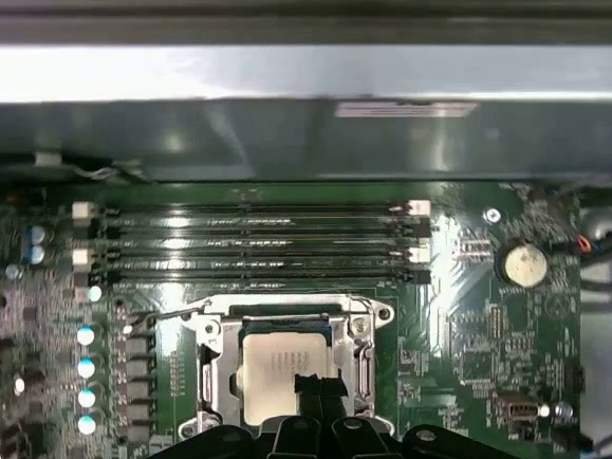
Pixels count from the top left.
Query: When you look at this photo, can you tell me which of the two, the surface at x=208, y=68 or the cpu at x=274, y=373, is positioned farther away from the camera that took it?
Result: the cpu at x=274, y=373
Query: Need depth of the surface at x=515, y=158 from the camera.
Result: 0.154 meters
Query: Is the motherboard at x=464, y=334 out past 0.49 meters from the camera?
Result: no
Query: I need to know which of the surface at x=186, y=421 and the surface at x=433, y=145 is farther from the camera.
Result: the surface at x=186, y=421
